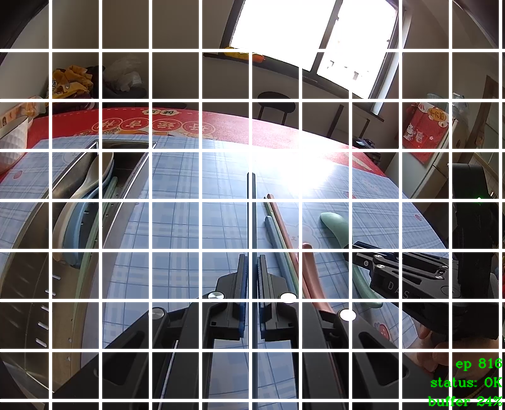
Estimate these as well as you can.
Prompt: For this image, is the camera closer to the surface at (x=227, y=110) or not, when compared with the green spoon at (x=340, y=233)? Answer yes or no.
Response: no

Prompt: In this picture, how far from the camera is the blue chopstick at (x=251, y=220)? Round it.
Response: Looks like 13 cm.

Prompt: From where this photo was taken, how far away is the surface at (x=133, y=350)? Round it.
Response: I'd say 5 cm.

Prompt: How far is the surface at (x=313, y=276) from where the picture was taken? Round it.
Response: Approximately 16 cm.

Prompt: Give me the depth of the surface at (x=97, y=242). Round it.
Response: It's 10 cm away.

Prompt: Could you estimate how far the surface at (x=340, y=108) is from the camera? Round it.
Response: I'd estimate 123 cm.

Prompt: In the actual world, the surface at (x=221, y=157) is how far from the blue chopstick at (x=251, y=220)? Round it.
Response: Close to 20 cm.

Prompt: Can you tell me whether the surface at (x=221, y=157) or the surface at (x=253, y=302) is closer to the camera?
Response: I'd say the surface at (x=253, y=302).

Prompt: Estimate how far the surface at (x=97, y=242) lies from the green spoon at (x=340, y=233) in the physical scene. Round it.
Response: Roughly 24 cm.

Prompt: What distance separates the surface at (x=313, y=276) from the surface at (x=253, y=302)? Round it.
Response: It comes to 8 cm.

